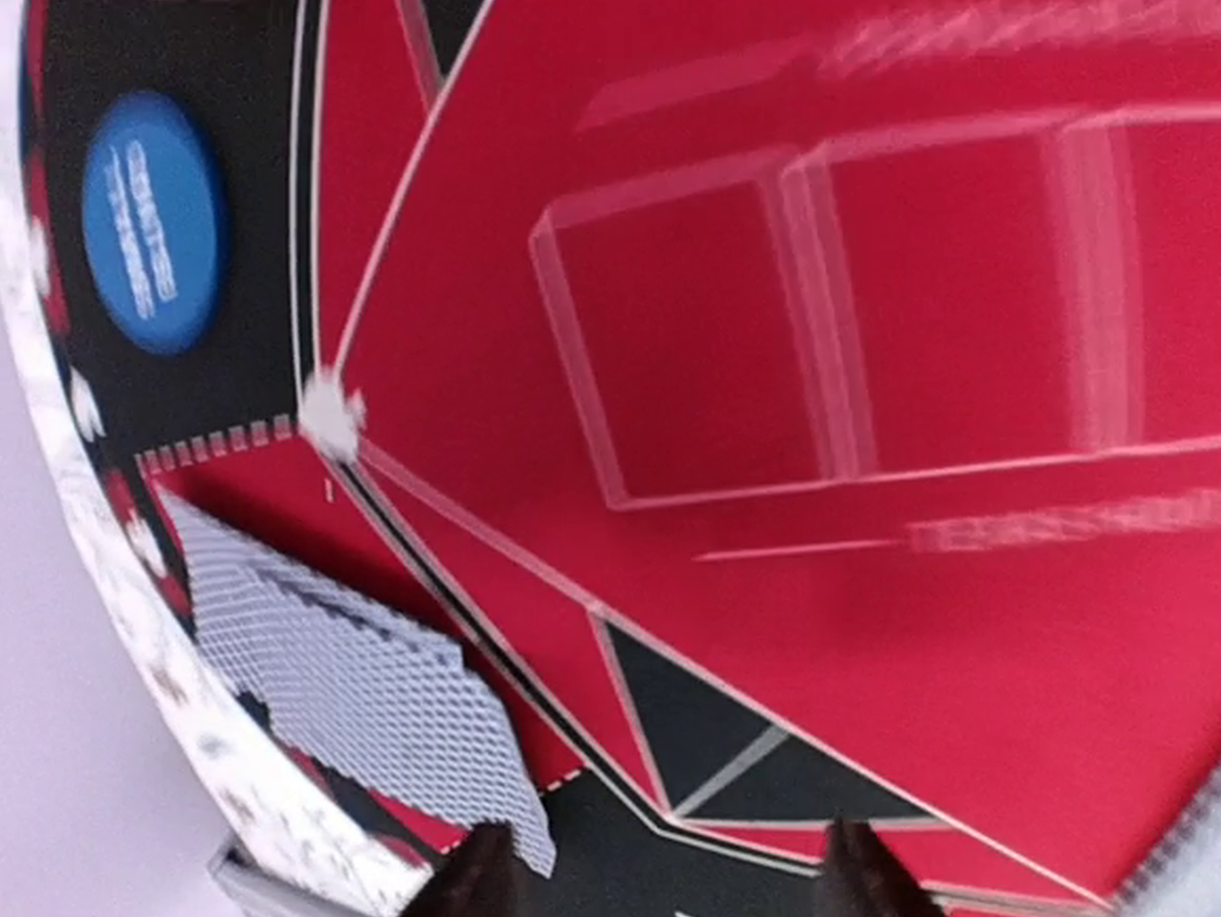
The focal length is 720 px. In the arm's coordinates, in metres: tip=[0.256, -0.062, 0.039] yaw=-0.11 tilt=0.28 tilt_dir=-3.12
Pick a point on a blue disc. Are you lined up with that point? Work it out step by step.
Blue disc: pixel (157, 222)
Going straight down, the gripper lands at: (726, 691)
Offset right in the picture ≈ -0.112 m
Offset up in the picture ≈ 0.085 m
Picture right, in the arm's axes = (cos(yaw), sin(yaw)) = (cos(-0.11), sin(-0.11)) = (0.994, -0.110)
Picture up, in the arm's axes = (-sin(yaw), cos(yaw)) = (0.110, 0.994)
Move = offset right × picture right + offset up × picture up = -0.112 × (0.994, -0.110) + 0.085 × (0.110, 0.994) = (-0.102, 0.097) m
New position = tip + move = (0.256, -0.062) + (-0.102, 0.097) = (0.154, 0.035) m
Length of the move = √((-0.102)² + 0.097²) = 0.141 m
Lined up (within 0.02 m)? 0.141 ≥ 0.02, so no
